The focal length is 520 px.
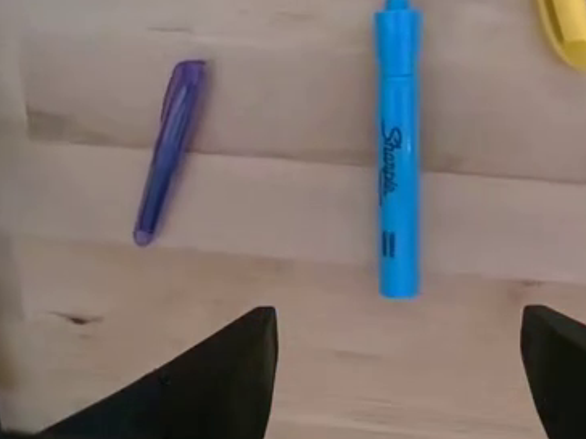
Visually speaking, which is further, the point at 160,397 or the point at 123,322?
the point at 123,322

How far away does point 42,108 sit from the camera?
0.803 ft

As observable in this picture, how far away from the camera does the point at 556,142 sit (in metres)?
0.21

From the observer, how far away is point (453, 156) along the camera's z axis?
0.712 feet

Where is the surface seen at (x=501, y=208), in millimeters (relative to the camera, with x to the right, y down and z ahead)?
(91, -5, 220)

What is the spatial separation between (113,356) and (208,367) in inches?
8.81

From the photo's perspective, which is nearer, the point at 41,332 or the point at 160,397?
the point at 160,397

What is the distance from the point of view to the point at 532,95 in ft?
0.67

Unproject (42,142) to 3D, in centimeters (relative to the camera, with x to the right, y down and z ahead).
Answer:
(-11.1, -3.4, 25.0)

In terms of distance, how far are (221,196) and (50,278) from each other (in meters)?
0.10

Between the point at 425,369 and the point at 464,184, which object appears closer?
the point at 464,184

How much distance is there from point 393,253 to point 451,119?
0.06 meters

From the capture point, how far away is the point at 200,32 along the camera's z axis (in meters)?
0.22

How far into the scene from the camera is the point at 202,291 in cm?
25.9

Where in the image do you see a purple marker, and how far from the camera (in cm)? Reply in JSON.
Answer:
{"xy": [168, 151], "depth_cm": 23.4}

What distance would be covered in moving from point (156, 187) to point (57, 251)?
67mm

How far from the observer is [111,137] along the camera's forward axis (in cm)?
24.3

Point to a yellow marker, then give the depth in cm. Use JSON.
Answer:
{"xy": [564, 7], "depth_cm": 18.5}

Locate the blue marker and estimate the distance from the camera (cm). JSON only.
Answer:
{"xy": [395, 145], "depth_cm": 20.6}

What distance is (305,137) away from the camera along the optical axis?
22.7 centimetres
